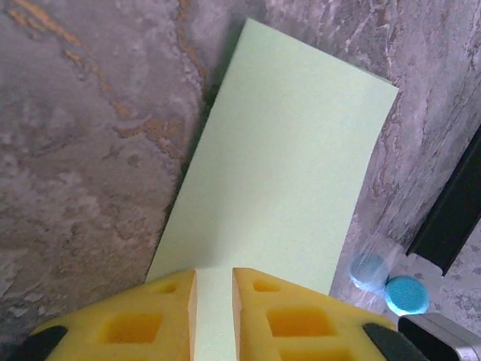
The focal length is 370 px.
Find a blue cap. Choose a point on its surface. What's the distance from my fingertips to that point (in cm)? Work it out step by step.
Where the fingertips would meet: at (212, 288), depth: about 9.3 cm
Blue cap: at (405, 294), depth: about 39.7 cm
Forward = object depth - fingertip depth = 39.7 - 9.3 = 30.4 cm
Right of the fingertips: about 21.7 cm
Down from the fingertips: about 12.2 cm
Straight-line distance = sqrt(forward^2 + right^2 + down^2) = sqrt(30.4^2 + 21.7^2 + 12.2^2) = 39.3 cm
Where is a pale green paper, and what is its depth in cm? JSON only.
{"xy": [267, 199], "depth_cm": 9.0}
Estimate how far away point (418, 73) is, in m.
0.15
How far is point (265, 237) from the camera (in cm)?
9.5
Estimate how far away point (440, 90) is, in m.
0.20
